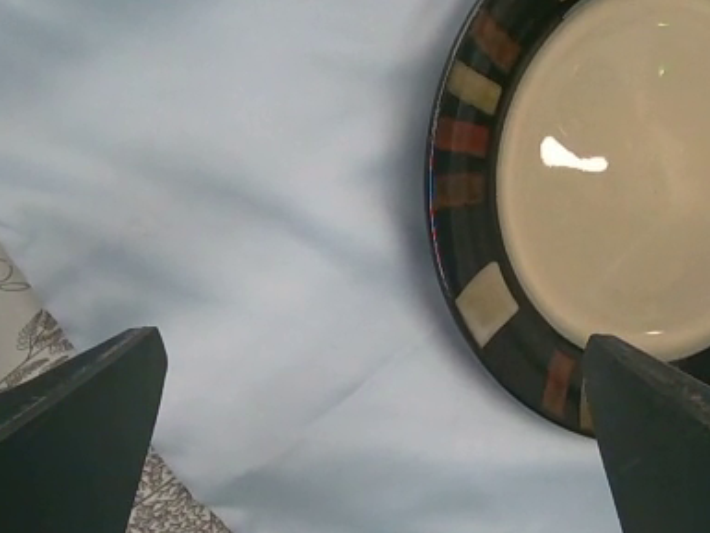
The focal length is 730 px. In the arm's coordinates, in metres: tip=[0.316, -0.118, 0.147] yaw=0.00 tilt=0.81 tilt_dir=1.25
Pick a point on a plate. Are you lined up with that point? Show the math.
Plate: pixel (661, 153)
Spot straight below the gripper: (268, 269)
Offset right in the image ≈ 0.163 m
Offset up in the image ≈ 0.044 m
Image right, in the arm's axes = (cos(yaw), sin(yaw)) = (cos(0.00), sin(0.00)) = (1.000, 0.000)
Image up, in the arm's axes = (-sin(yaw), cos(yaw)) = (0.000, 1.000)
Move = offset right · image right + offset up · image up = 0.163 · (1.000, 0.000) + 0.044 · (0.000, 1.000) = (0.163, 0.044) m
Target = tip + move = (0.316, -0.118) + (0.163, 0.044) = (0.479, -0.074) m
Distance to move = √(0.163² + 0.044²) = 0.169 m
Lined up (within 0.02 m)? 0.169 ≥ 0.02, so no
